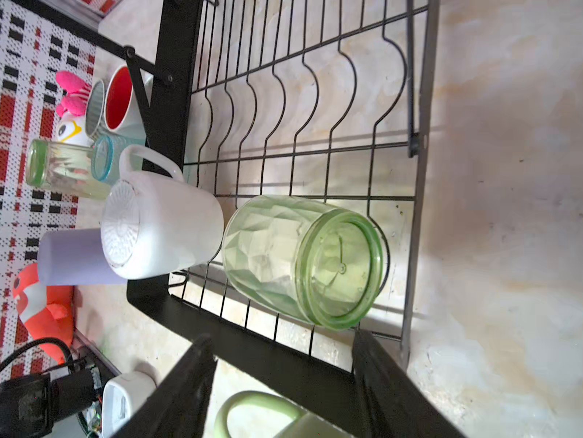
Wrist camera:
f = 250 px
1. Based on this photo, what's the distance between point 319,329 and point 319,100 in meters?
0.182m.
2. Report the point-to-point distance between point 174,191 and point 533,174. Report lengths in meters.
0.268m.
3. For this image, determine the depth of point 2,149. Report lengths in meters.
0.522m.
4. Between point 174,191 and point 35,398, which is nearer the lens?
Point 174,191.
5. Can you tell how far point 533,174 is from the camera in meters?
0.156m.
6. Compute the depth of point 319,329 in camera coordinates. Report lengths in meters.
0.210m.
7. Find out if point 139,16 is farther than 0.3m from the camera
Yes.
